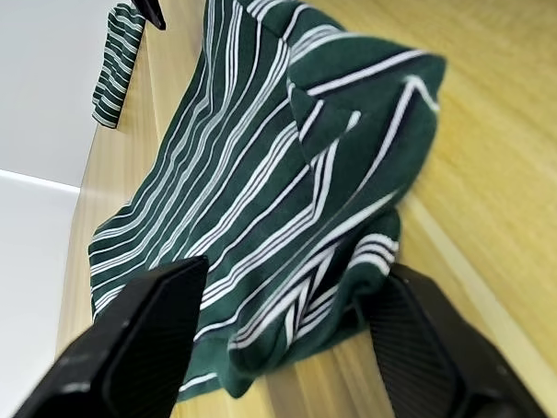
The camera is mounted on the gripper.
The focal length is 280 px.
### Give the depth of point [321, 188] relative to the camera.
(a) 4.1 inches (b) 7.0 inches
a

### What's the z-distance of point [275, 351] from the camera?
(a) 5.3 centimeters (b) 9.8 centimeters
b

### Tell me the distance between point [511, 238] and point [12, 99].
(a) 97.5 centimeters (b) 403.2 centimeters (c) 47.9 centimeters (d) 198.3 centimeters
a

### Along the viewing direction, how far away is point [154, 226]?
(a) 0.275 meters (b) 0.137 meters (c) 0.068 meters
a

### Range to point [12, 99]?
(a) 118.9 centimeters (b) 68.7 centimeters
b

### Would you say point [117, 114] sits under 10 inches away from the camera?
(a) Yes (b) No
b

